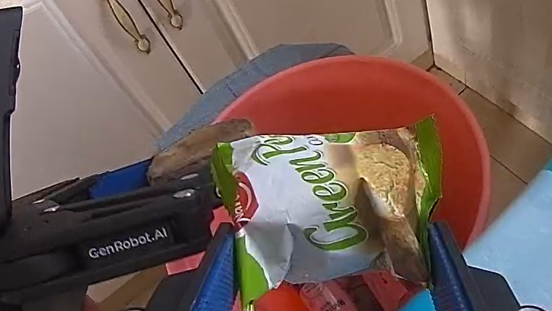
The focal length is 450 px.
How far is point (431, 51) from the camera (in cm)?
89.6
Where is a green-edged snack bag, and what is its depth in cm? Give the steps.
Location: (317, 209)
Opposite edges: (236, 226), (439, 193)
Size in the image = √((439 − 236)² + (226 − 193)²) = 206 px
Actual size ≈ 5.6 cm
Depth = focal length × actual size / size in the image = 450 × 5.6 / 206 = 12.2 cm
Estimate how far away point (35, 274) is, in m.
0.113
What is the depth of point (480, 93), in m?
0.841
